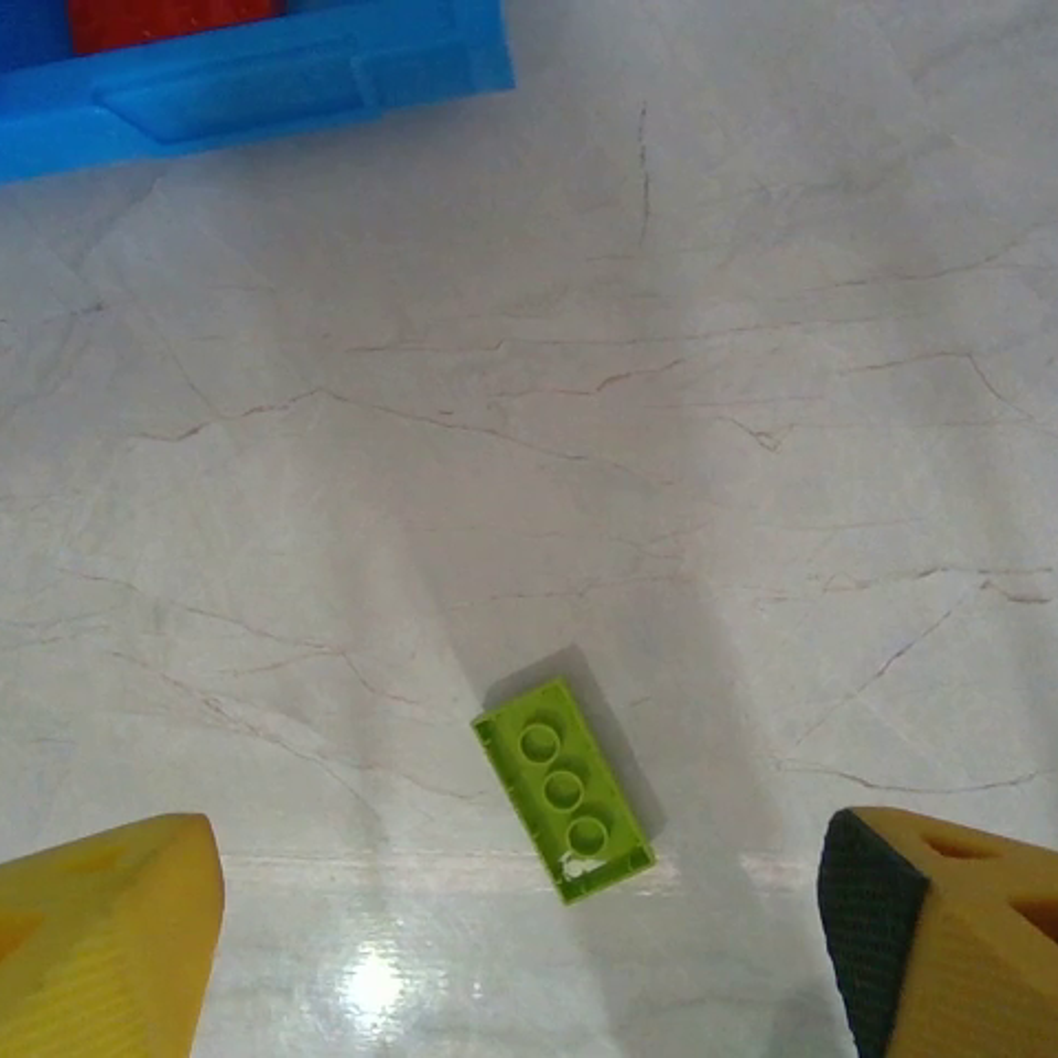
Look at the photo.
Question: Tell me how wide the lime-green lego @ (x=545, y=754) is.
Answer: About 1.2 inches.

Question: Need to know how long the lime-green lego @ (x=545, y=754) is before moving on.
Answer: About 2.5 inches.

